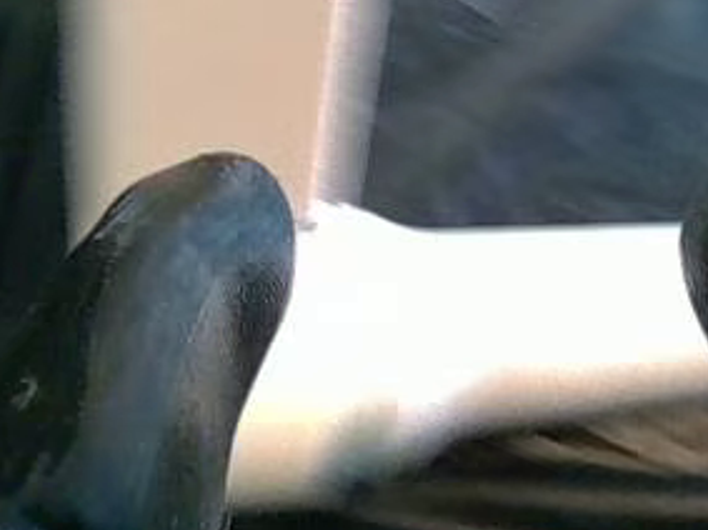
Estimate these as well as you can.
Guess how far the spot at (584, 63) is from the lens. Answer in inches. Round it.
Looks like 13 in.
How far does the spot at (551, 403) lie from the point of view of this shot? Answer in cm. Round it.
21 cm from the camera.
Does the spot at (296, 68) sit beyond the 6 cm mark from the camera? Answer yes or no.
yes
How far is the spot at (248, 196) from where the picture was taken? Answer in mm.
The spot at (248, 196) sits about 93 mm away.
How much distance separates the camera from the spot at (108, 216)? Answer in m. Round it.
Depth: 0.08 m.
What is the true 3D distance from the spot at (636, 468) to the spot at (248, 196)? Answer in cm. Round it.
~14 cm
